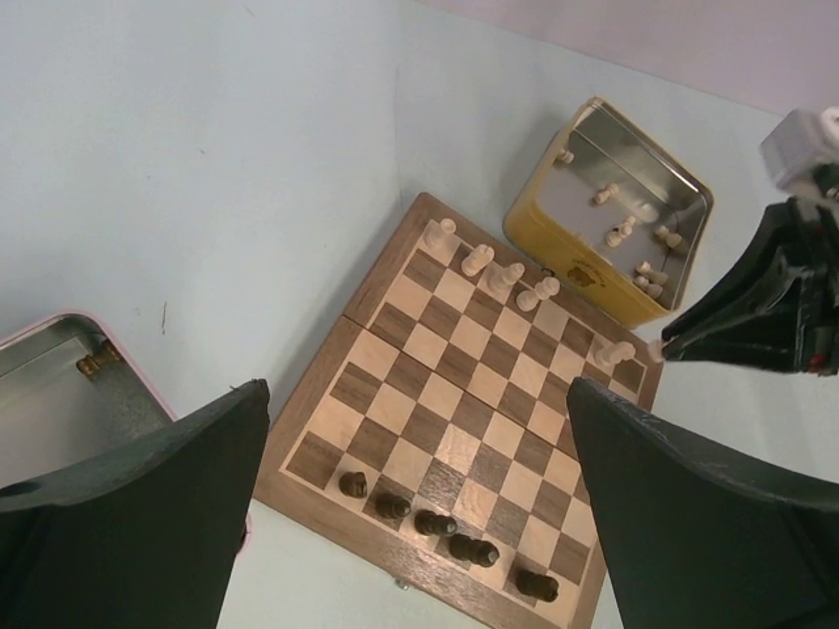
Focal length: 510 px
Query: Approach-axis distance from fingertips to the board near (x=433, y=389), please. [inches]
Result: 5.2 inches
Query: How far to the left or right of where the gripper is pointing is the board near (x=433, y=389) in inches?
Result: Right by 0.4 inches
